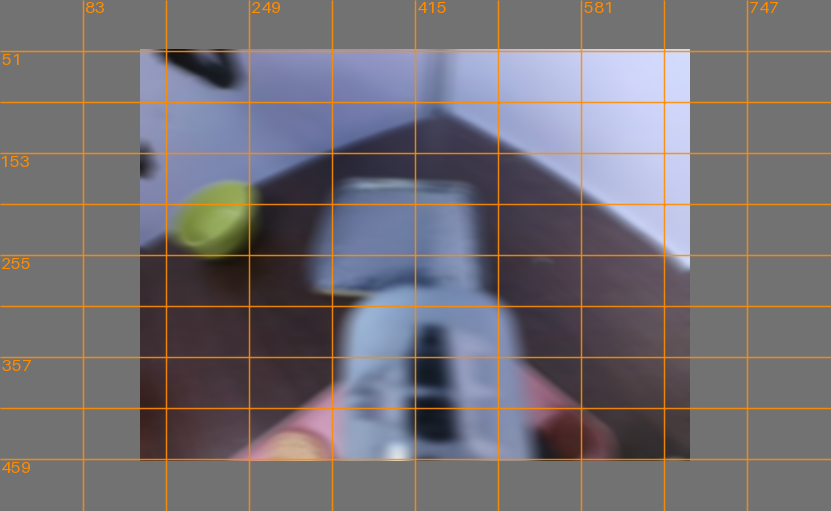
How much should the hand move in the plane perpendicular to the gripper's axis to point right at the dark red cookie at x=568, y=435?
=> right: 102 millimeters; down: 137 millimeters
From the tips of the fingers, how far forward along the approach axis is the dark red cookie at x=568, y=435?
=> 71 millimeters
